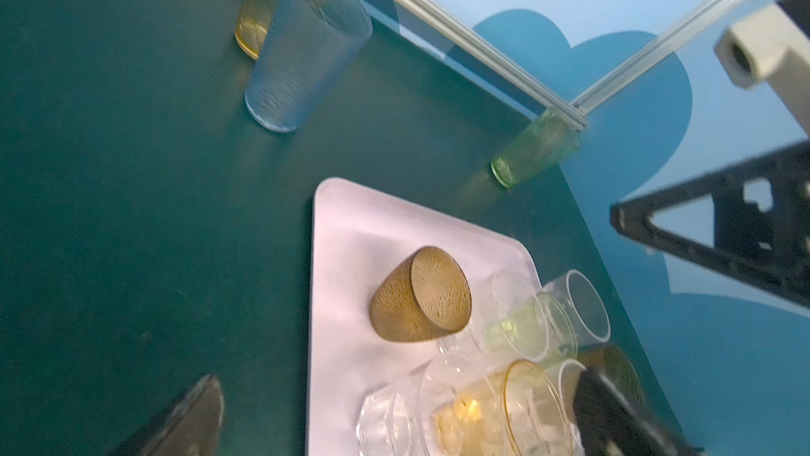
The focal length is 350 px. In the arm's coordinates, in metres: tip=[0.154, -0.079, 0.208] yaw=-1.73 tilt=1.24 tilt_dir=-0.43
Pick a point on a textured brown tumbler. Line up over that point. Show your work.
Textured brown tumbler: pixel (421, 302)
Spot straight below the gripper: (198, 445)
Offset right in the image ≈ 0.119 m
Offset up in the image ≈ 0.086 m
Image right, in the arm's axes = (cos(yaw), sin(yaw)) = (cos(-1.73), sin(-1.73)) = (-0.159, -0.987)
Image up, in the arm's axes = (-sin(yaw), cos(yaw)) = (0.987, -0.159)
Move = offset right * image right + offset up * image up = 0.119 * (-0.159, -0.987) + 0.086 * (0.987, -0.159) = (0.066, -0.131) m
New position = tip + move = (0.154, -0.079) + (0.066, -0.131) = (0.220, -0.210) m
Length of the move = sqrt(0.066^2 + (-0.131)^2) = 0.147 m
Lined up before moving (within 0.02 m)? 0.147 >= 0.02, so no
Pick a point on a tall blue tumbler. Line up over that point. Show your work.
Tall blue tumbler: pixel (319, 31)
Spot straight below the gripper: (198, 445)
Offset right in the image ≈ -0.020 m (measured in the arm's xy plane; from this camera angle, the point appears right of the landing spot)
Offset up in the image ≈ 0.252 m
Image right, in the arm's axes = (cos(yaw), sin(yaw)) = (cos(-1.73), sin(-1.73)) = (-0.159, -0.987)
Image up, in the arm's axes = (-sin(yaw), cos(yaw)) = (0.987, -0.159)
Move = offset right * image right + offset up * image up = -0.020 * (-0.159, -0.987) + 0.252 * (0.987, -0.159) = (0.252, -0.020) m
New position = tip + move = (0.154, -0.079) + (0.252, -0.020) = (0.406, -0.099) m
Length of the move = sqrt(0.252^2 + (-0.020)^2) = 0.253 m
Lined up before moving (within 0.02 m)? 0.253 >= 0.02, so no
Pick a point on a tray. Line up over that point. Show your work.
Tray: pixel (372, 228)
Spot straight below the gripper: (198, 445)
Offset right in the image ≈ 0.116 m
Offset up in the image ≈ 0.185 m
Image right, in the arm's axes = (cos(yaw), sin(yaw)) = (cos(-1.73), sin(-1.73)) = (-0.159, -0.987)
Image up, in the arm's axes = (-sin(yaw), cos(yaw)) = (0.987, -0.159)
Move = offset right * image right + offset up * image up = 0.116 * (-0.159, -0.987) + 0.185 * (0.987, -0.159) = (0.164, -0.144) m
New position = tip + move = (0.154, -0.079) + (0.164, -0.144) = (0.318, -0.223) m
Length of the move = sqrt(0.164^2 + (-0.144)^2) = 0.218 m
Lined up before moving (within 0.02 m)? 0.218 >= 0.02, so no
